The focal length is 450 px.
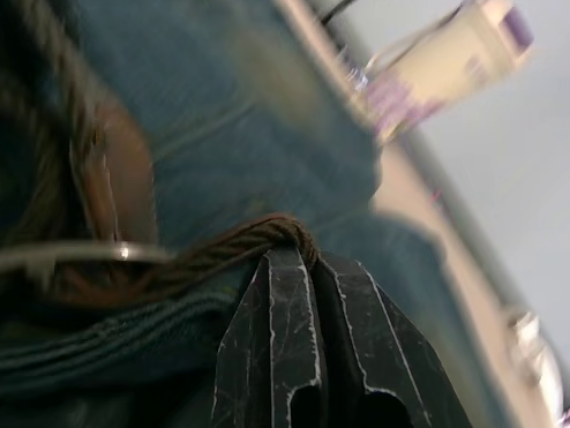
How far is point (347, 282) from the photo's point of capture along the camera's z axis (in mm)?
77

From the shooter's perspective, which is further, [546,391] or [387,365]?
[546,391]

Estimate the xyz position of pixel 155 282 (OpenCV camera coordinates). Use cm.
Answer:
(-2.5, 1.3, 8.5)

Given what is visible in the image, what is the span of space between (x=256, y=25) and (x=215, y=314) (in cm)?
33.7

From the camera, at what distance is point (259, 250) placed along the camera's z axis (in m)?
0.09

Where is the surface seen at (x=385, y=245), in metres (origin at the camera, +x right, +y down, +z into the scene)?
(0.073, 0.023, 0.328)

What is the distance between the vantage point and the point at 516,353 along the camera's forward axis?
57.4cm

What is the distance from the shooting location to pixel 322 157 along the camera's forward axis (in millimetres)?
321

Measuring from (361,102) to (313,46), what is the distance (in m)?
0.08

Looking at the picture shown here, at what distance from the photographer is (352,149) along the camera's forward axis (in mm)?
388

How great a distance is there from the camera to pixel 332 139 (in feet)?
1.20

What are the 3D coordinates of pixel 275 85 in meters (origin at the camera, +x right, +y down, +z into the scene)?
(-0.007, -0.094, 0.332)

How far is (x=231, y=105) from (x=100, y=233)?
0.18 metres

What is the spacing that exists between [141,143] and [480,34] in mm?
416

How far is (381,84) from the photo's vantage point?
1.543 feet

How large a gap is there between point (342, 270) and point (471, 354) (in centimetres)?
36.3

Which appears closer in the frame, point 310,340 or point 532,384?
point 310,340

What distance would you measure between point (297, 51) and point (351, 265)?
0.39 m

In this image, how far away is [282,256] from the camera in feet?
0.27

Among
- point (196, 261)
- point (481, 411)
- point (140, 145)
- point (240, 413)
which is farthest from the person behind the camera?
point (481, 411)

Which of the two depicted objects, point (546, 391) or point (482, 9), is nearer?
point (482, 9)

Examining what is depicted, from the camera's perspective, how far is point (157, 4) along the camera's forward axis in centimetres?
26.0

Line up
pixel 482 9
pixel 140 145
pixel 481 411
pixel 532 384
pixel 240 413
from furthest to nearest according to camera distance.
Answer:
pixel 532 384 → pixel 482 9 → pixel 481 411 → pixel 140 145 → pixel 240 413
